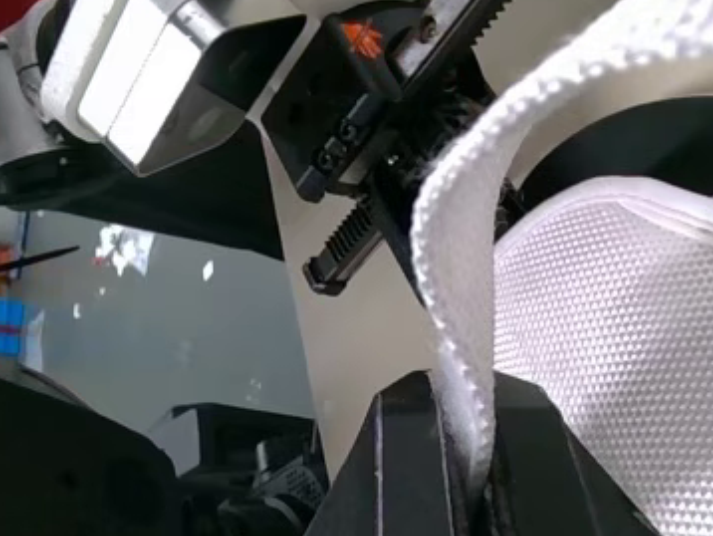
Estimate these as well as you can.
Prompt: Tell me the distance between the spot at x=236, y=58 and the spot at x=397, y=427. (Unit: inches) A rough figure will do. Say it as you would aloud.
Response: Five inches

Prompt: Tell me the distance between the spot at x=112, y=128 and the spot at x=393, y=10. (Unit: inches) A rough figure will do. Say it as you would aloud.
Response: Three inches

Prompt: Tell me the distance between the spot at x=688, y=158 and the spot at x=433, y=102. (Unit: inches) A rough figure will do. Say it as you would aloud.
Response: Three inches

